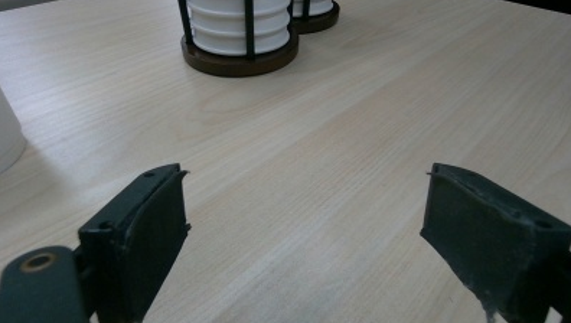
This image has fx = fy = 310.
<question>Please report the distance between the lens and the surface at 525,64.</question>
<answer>28.4 cm</answer>
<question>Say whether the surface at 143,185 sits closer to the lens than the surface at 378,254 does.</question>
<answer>yep</answer>
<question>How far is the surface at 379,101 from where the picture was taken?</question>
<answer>23.8 cm</answer>
